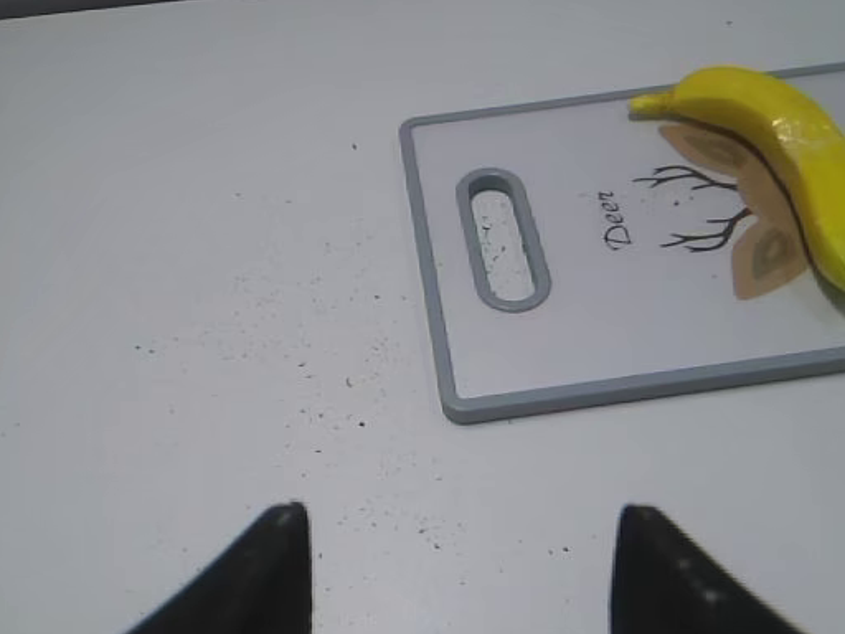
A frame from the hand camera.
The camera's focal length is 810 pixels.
**Is the board near (575, 334) still farther away than 15cm along the line the tool tip is pointing? True or false?**
true

**How far do I need to slide sideways to line up with the board near (575, 334)?**
right 6.1cm

